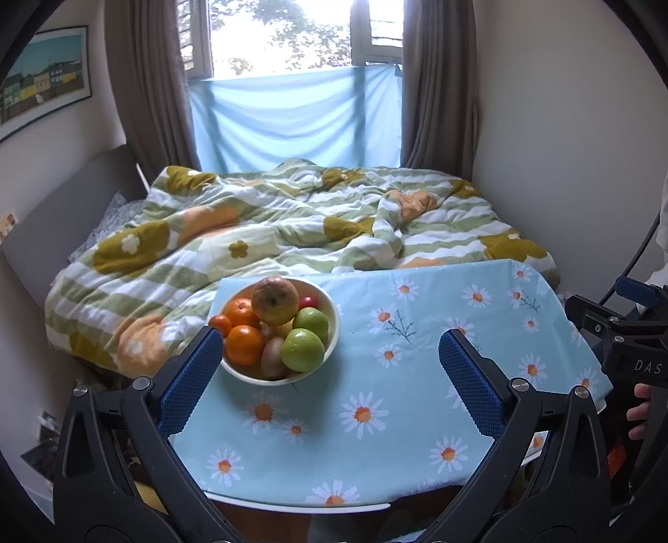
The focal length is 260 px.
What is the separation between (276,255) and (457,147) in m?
1.28

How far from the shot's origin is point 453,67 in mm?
1040

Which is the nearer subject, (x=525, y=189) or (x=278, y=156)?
(x=525, y=189)

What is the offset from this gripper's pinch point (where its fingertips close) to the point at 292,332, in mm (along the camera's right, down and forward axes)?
(-50, 62, 180)

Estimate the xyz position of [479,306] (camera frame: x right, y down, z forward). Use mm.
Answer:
(275, 96, 417)

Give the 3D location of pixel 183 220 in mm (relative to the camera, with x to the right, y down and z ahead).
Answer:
(-555, -130, 838)

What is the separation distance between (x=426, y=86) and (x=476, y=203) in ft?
2.35

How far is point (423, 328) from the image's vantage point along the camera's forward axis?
1.292ft

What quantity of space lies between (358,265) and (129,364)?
758mm

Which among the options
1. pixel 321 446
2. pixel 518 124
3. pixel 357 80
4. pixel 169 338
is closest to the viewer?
pixel 321 446

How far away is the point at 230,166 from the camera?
1539 millimetres

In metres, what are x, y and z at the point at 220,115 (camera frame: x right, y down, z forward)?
(-0.700, -0.873, 1.328)

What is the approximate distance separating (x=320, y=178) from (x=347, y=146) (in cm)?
46.0

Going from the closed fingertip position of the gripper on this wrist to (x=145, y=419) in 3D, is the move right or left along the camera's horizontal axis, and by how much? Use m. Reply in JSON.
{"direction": "left", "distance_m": 0.052}

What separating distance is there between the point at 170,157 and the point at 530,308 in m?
1.75

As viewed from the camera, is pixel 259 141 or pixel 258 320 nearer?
pixel 258 320

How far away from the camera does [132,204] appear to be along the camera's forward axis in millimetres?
1075

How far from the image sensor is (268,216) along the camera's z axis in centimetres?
99.0

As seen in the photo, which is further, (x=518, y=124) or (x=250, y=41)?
(x=250, y=41)

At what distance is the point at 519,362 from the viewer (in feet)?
1.03

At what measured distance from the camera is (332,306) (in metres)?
0.40

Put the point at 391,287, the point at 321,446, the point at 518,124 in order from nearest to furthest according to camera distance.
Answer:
the point at 321,446 → the point at 391,287 → the point at 518,124

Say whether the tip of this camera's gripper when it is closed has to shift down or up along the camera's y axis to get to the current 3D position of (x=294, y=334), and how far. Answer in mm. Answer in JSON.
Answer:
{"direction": "down", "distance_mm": 63}

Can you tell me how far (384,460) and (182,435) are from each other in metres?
0.28

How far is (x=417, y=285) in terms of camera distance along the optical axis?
18.51 inches

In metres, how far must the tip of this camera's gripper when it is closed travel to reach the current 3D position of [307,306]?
0.29

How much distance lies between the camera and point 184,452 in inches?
9.10
